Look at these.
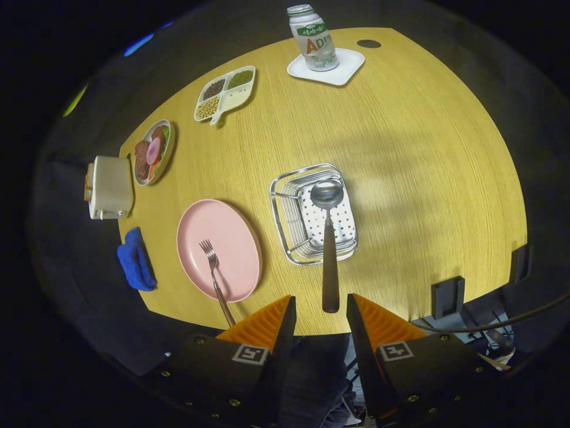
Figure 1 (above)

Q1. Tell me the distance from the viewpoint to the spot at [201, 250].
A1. About 354 mm.

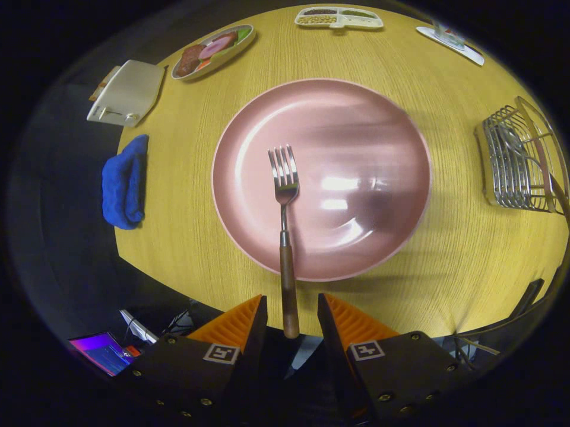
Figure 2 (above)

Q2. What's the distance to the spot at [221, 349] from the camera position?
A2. Roughly 61 mm.

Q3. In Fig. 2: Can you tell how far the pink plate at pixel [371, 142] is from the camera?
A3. The pink plate at pixel [371, 142] sits about 151 mm away.

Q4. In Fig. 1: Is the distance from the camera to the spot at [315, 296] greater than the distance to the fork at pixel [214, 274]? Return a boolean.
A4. false

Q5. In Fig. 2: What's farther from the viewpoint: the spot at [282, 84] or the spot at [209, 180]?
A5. It's the spot at [209, 180].

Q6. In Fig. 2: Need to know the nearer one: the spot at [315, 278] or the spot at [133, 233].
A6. The closer one is the spot at [315, 278].

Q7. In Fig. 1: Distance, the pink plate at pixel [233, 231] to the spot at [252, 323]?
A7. I get 237 mm.

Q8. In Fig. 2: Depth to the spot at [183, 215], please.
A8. About 255 mm from the camera.

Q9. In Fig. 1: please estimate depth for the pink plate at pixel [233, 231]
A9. The camera is 322 mm from the pink plate at pixel [233, 231].

